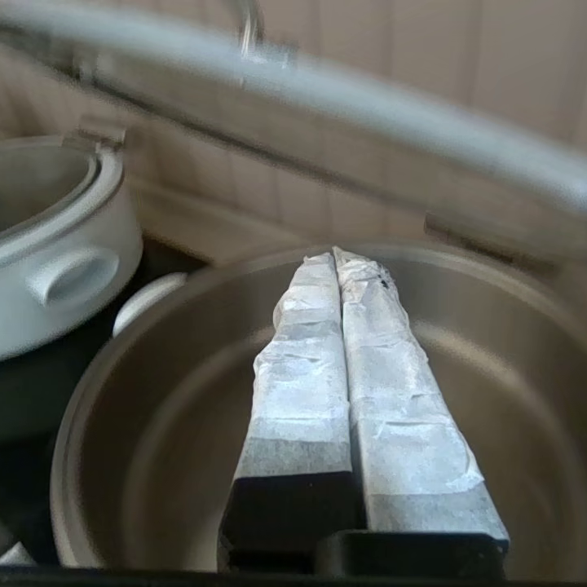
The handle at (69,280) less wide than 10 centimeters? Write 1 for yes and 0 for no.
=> 1
